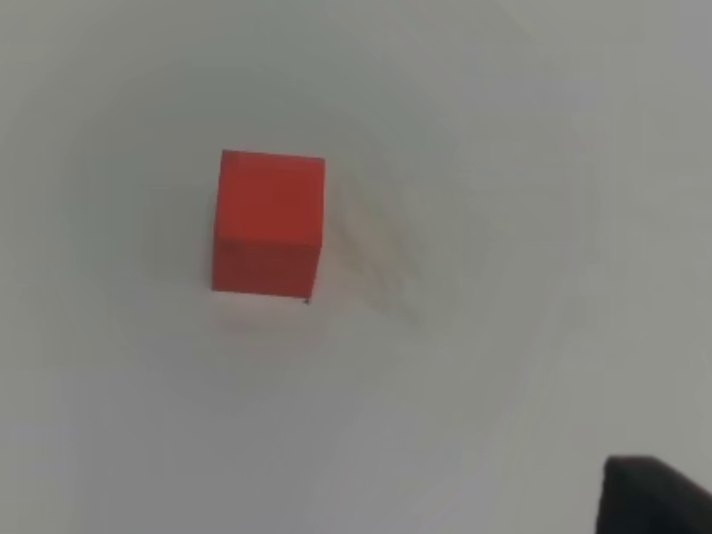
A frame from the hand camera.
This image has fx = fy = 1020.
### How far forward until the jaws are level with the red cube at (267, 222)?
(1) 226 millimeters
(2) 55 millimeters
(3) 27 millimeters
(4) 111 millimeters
1

